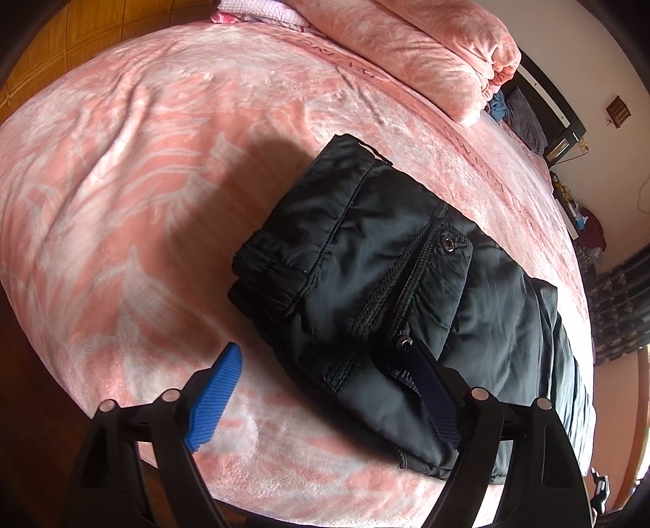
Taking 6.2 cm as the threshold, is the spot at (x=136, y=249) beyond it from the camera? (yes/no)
Yes.
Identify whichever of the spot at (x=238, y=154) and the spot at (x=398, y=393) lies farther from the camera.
spot at (x=238, y=154)
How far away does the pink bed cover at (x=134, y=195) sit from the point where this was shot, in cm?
13.2
